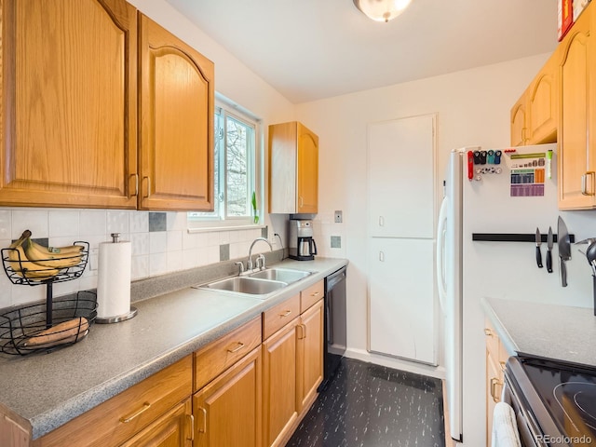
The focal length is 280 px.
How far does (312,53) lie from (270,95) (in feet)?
2.06

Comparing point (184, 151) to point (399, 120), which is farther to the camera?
point (399, 120)

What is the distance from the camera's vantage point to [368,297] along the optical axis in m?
2.58

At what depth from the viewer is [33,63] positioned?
0.78 metres

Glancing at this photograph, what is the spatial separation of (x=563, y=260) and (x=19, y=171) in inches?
82.5

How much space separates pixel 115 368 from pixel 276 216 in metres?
1.95

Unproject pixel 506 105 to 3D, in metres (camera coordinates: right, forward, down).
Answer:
(1.57, 2.12, -0.89)

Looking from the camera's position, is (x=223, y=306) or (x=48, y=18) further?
(x=223, y=306)

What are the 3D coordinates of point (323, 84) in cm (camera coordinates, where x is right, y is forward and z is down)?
(22, 247, -122)

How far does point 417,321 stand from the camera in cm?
237

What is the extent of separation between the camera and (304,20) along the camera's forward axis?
1.65 metres

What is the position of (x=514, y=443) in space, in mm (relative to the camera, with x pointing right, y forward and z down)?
(537, 696, 546)

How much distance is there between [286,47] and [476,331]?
2107 mm

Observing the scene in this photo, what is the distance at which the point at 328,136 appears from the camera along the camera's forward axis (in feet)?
9.07

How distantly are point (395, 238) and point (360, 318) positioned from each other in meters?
0.81

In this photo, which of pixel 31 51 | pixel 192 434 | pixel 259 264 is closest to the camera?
pixel 31 51

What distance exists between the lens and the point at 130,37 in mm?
1040

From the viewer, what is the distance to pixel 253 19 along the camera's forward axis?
5.43 ft

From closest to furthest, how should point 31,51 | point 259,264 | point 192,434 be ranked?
point 31,51
point 192,434
point 259,264

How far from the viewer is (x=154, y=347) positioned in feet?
2.84

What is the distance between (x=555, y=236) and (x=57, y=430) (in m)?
1.94

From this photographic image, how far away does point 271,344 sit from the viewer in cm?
144
